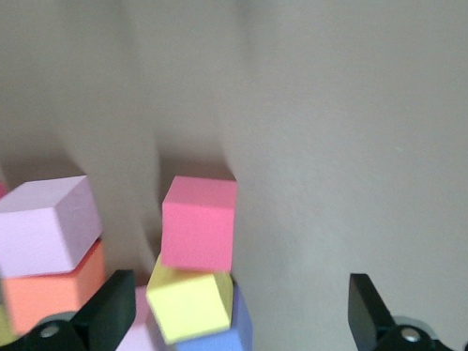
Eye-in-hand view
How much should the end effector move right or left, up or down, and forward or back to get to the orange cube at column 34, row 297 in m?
0.186 m to the left; 0.071 m down; 0.134 m forward
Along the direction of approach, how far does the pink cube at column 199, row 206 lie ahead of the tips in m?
0.121 m
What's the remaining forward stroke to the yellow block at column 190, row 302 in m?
0.133 m
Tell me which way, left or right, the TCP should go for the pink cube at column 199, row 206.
Left
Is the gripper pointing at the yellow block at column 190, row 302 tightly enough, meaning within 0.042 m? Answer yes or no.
No
